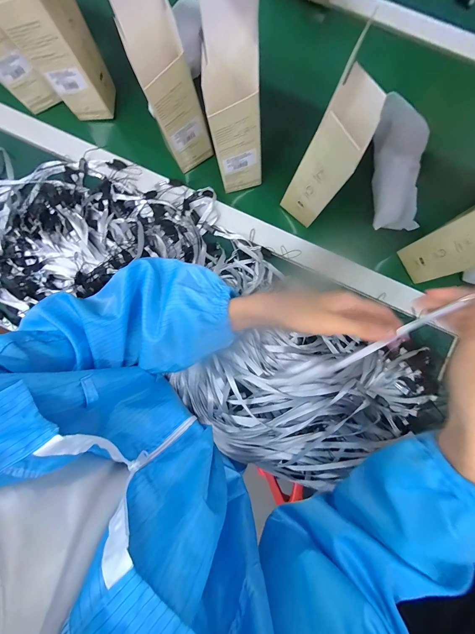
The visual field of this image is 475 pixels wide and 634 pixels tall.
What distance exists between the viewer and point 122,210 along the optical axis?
1.458 ft

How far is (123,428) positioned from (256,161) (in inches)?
15.71

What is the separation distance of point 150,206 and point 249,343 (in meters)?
0.279

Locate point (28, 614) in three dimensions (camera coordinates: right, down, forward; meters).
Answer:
(-0.112, 0.160, 0.145)

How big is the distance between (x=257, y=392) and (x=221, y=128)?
33.2cm

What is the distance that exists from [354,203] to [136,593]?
1.851ft

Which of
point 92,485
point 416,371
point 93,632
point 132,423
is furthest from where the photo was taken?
point 416,371

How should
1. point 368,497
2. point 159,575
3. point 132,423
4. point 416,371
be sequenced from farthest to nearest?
point 416,371
point 132,423
point 368,497
point 159,575

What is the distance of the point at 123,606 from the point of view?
0.508 ft

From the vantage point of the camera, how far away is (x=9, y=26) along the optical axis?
0.351 metres

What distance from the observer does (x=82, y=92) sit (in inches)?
16.77

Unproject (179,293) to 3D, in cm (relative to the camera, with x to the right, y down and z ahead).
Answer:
(-6.7, -2.8, 31.4)

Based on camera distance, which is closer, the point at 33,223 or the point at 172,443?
the point at 172,443

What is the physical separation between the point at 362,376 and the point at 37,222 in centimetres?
53.9

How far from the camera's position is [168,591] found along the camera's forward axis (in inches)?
7.02

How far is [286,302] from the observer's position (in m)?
0.303

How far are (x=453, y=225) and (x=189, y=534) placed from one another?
0.447 meters

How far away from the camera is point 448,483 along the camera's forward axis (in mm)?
221

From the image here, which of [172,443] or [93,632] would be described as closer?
[93,632]

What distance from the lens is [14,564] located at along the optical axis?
0.160 meters

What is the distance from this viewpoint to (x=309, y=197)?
380mm

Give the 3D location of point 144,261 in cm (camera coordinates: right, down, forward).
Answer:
(-12.1, -7.2, 35.3)

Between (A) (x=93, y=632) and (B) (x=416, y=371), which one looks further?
(B) (x=416, y=371)
